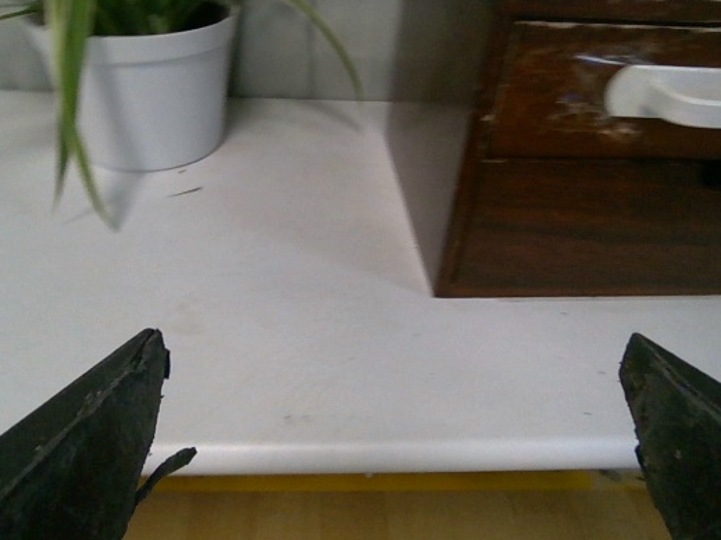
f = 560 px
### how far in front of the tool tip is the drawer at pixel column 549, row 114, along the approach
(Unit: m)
about 0.238 metres

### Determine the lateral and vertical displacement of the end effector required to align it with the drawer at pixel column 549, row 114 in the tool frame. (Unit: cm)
right by 11.3 centimetres / down by 2.6 centimetres

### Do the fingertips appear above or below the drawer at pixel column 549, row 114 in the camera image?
below

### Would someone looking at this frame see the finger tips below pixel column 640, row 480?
no

